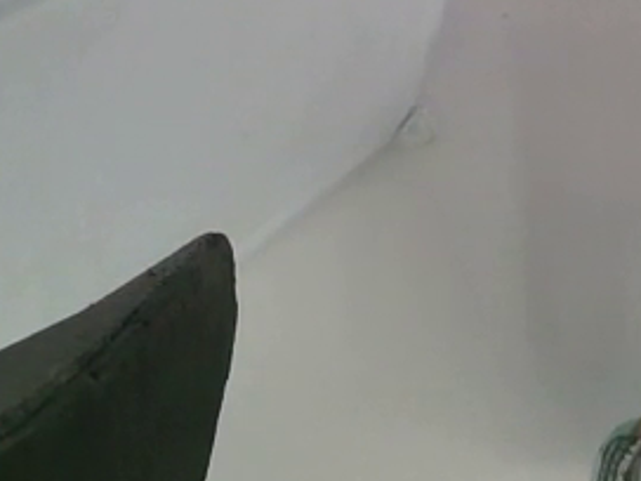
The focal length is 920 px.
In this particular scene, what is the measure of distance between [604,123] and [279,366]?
0.29 metres

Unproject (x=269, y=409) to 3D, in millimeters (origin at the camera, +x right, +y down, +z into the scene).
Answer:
(-27, 94, 540)

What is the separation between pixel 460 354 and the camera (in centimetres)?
56.2

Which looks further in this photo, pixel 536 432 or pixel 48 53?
pixel 536 432

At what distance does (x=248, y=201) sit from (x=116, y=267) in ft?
0.30

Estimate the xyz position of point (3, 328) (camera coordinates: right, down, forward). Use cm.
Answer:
(-13.3, 3.6, 42.1)

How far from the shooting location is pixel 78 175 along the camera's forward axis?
37.6 centimetres

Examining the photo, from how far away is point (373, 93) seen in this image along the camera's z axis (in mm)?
536

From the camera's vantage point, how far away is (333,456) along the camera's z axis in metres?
0.53

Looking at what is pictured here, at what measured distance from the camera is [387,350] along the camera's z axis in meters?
0.56

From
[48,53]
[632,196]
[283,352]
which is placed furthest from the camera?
[632,196]

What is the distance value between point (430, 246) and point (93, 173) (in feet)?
0.88

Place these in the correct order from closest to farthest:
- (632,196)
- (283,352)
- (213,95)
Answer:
(213,95)
(283,352)
(632,196)

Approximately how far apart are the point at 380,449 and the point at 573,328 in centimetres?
14.5

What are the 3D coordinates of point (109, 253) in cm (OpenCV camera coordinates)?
(-9.5, 0.5, 44.4)

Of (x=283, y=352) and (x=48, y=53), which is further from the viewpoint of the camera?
(x=283, y=352)

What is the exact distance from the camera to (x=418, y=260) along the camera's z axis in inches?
23.23

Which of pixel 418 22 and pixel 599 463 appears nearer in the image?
pixel 599 463

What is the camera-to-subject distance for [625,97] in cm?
66.4

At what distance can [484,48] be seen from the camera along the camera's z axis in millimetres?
676

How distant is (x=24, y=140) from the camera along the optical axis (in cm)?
33.6

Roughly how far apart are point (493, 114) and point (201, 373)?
542 mm

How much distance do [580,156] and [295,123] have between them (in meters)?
0.24
